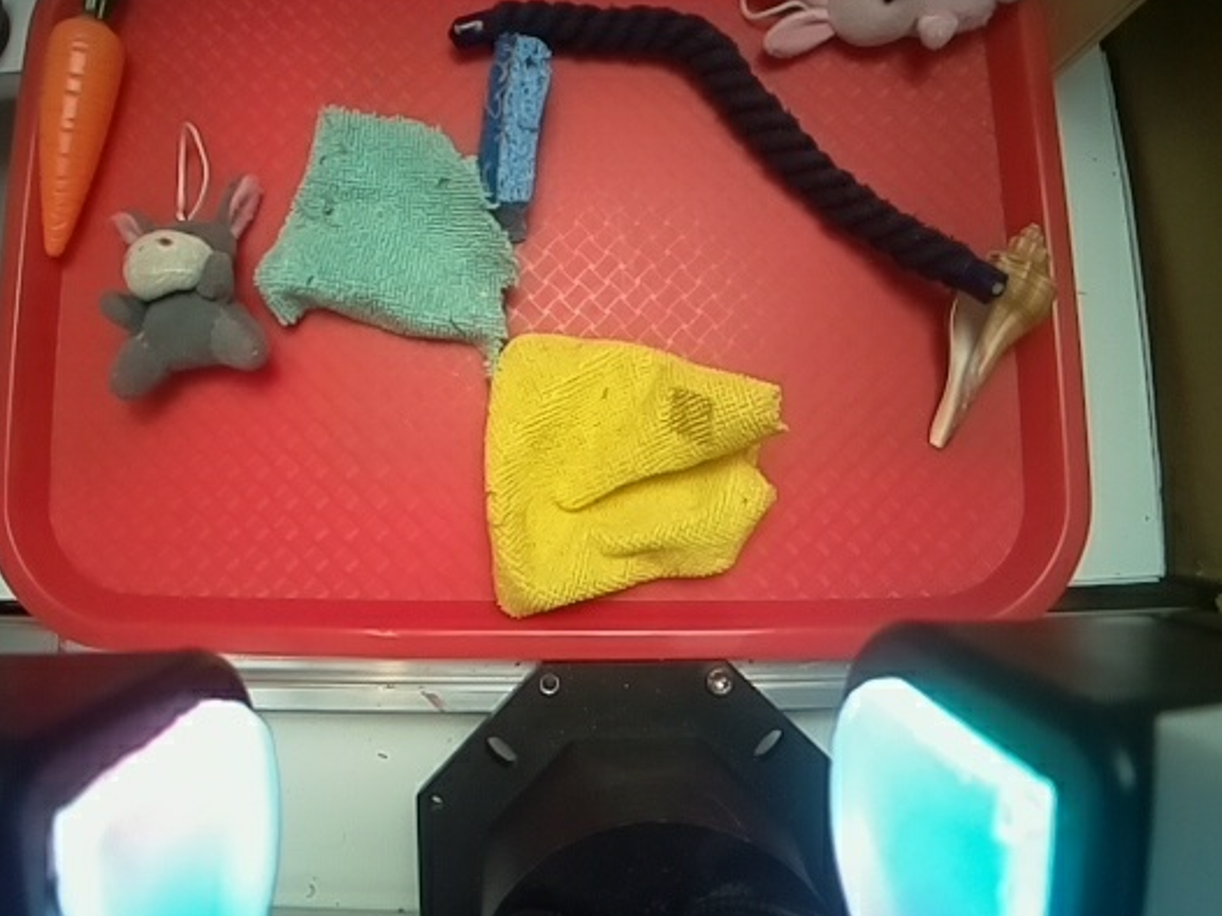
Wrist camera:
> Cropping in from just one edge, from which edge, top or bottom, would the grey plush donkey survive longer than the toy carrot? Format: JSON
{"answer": "top"}
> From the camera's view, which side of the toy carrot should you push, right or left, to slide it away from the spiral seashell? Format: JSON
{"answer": "right"}
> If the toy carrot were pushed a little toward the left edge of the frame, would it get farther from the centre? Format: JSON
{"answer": "yes"}
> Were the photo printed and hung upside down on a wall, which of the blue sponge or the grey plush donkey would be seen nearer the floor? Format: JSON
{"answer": "the blue sponge"}
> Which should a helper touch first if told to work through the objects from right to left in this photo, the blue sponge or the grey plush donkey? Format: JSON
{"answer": "the blue sponge"}
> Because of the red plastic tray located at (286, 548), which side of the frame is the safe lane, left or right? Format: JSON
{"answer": "right"}
